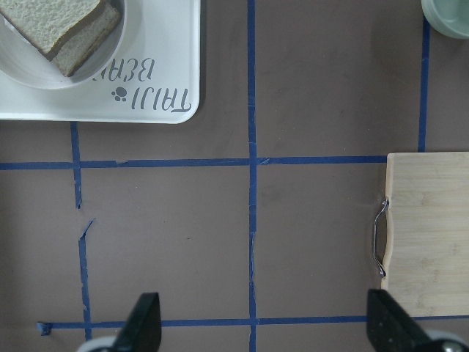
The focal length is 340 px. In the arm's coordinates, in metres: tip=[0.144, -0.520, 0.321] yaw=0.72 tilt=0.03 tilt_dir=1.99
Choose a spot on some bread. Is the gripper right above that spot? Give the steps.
Bread: pixel (66, 29)
Where the gripper would land: (243, 202)
Offset right in the picture ≈ -0.200 m
Offset up in the picture ≈ 0.212 m
Picture right, in the arm's axes = (cos(yaw), sin(yaw)) = (cos(0.72), sin(0.72)) = (0.752, 0.659)
Picture up, in the arm's axes = (-sin(yaw), cos(yaw)) = (-0.659, 0.752)
Move = offset right * picture right + offset up * picture up = -0.200 * (0.752, 0.659) + 0.212 * (-0.659, 0.752) = (-0.290, 0.028) m
New position = tip + move = (0.144, -0.520) + (-0.290, 0.028) = (-0.146, -0.492) m
Length of the move = sqrt((-0.290)^2 + 0.028^2) = 0.291 m
Lined up (within 0.02 m)? 0.291 >= 0.02, so no
